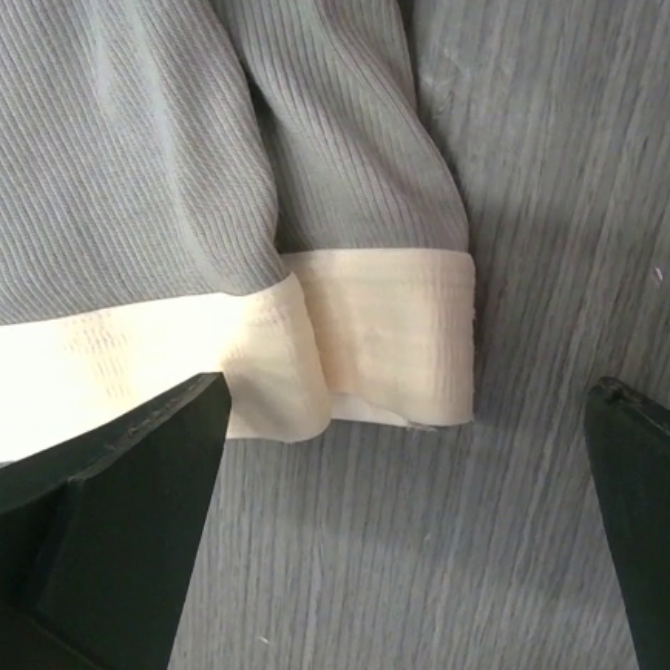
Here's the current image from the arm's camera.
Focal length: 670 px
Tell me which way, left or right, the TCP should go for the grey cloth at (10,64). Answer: In the photo, the grey cloth at (10,64) is found to the left of the gripper.
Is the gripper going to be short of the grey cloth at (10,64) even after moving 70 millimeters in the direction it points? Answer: No.
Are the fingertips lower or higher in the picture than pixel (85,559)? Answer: In the picture, the fingertips appear higher than pixel (85,559).
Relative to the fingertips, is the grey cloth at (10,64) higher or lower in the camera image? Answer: In the camera image, the grey cloth at (10,64) appears higher than the fingertips.
